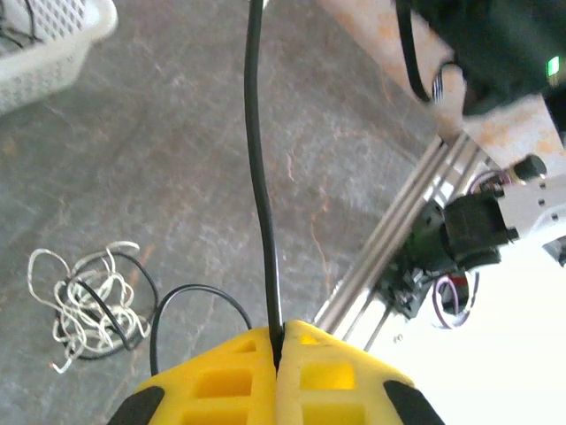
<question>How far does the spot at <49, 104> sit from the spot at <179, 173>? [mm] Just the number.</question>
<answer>154</answer>
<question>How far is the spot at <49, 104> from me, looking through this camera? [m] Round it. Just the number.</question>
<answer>0.37</answer>
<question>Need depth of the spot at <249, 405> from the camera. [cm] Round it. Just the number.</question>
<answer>6</answer>
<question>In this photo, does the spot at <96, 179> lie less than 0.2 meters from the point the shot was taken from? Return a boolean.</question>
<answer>false</answer>
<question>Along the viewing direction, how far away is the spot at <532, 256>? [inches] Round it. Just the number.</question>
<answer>25</answer>
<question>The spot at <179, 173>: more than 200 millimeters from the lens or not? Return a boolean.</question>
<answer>true</answer>
